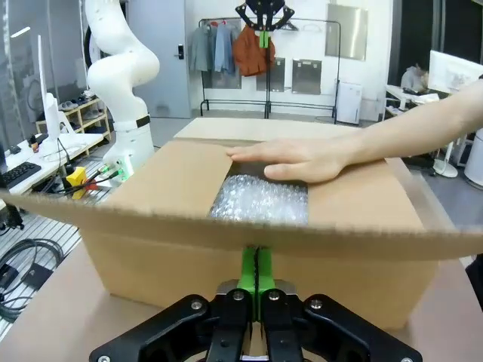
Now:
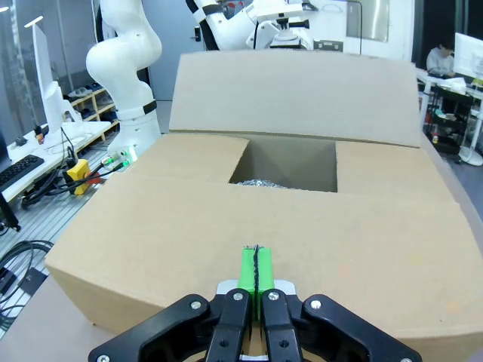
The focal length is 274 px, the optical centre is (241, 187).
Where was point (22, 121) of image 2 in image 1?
[7, 132]
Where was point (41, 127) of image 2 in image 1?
[35, 136]
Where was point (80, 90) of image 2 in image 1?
[66, 104]
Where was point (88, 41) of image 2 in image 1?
[76, 55]
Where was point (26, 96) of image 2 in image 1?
[14, 107]
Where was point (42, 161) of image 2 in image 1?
[39, 167]
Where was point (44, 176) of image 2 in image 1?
[42, 182]
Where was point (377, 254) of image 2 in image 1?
[334, 216]
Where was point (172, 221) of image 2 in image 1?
[187, 198]
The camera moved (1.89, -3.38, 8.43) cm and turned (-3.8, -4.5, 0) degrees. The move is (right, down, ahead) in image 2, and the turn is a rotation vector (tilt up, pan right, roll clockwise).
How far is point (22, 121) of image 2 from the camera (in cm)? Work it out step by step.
Same point in image 1: (7, 132)
Lens distortion: too large to triangulate
Estimated depth: about 207.1 cm
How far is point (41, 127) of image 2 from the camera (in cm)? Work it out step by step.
Same point in image 1: (35, 136)
Lens distortion: too large to triangulate
Estimated depth: about 107.7 cm
